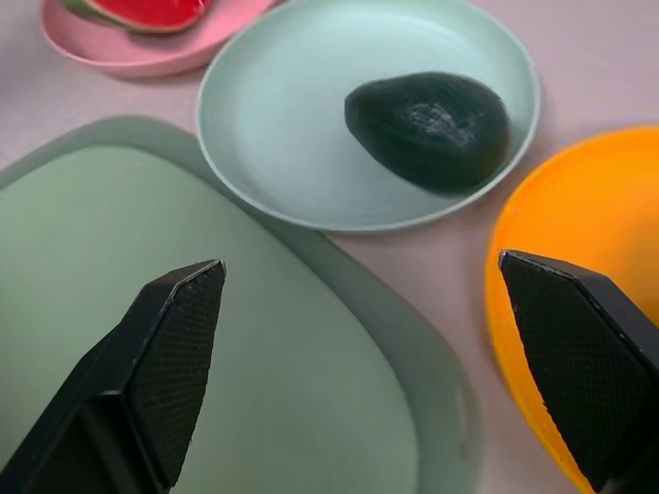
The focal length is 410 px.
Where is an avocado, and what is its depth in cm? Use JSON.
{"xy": [427, 129], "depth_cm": 19.4}
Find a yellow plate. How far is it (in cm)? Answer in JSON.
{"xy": [601, 214], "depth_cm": 20.2}
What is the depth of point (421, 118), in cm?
19.5
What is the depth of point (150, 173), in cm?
25.4
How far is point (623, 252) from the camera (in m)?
0.194
